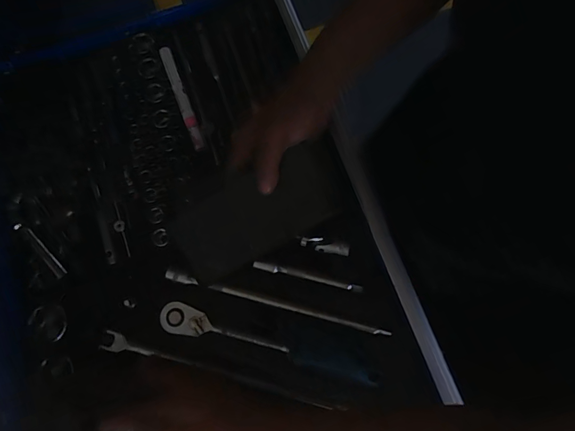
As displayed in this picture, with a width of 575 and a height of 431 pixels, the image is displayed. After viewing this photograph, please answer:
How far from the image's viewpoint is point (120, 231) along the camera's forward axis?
0.45 meters

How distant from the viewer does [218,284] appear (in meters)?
0.43

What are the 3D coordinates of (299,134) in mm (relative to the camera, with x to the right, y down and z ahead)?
(12, -78, 379)

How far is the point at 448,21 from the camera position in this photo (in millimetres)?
428

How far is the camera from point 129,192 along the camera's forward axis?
461 mm

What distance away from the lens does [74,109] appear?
0.48m

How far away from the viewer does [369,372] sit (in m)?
0.40

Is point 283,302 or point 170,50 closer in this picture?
point 283,302

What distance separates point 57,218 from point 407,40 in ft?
1.44

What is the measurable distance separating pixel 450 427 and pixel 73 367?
0.36 m

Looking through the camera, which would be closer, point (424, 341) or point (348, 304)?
point (424, 341)

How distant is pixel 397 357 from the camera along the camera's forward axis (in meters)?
0.40

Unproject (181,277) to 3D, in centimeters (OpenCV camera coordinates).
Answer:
(-11.7, 6.8, 43.4)

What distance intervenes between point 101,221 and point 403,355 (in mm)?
361

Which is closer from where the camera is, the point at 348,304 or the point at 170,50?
the point at 348,304

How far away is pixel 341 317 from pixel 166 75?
354 mm

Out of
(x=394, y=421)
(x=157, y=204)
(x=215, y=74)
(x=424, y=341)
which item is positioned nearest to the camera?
(x=394, y=421)

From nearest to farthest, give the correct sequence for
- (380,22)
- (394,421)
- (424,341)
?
(394,421) → (424,341) → (380,22)

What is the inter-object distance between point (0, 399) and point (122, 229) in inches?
7.67

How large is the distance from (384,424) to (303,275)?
0.16 meters

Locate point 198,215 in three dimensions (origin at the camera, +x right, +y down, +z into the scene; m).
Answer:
(-0.093, 0.000, 0.410)

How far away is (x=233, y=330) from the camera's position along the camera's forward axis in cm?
42.1

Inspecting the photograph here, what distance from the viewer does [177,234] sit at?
41.0cm
